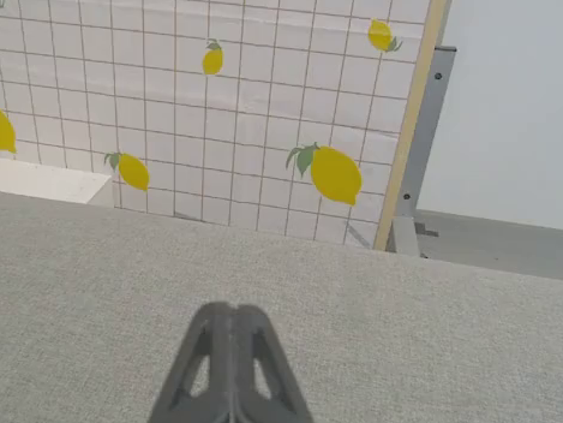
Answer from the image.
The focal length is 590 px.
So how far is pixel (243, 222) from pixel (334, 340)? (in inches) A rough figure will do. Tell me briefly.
Measured in 3D, the distance from pixel (243, 222) to pixel (334, 340) is 26 inches.
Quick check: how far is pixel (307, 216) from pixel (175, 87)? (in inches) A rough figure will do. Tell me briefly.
A string stretched from pixel (307, 216) to pixel (175, 87) would measure 12 inches.
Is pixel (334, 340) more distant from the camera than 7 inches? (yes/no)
Yes
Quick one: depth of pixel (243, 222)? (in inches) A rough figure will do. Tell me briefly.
From the lens, pixel (243, 222) is about 39 inches away.
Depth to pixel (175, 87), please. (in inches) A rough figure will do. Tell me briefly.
Relative to the camera, pixel (175, 87) sits at a depth of 36 inches.
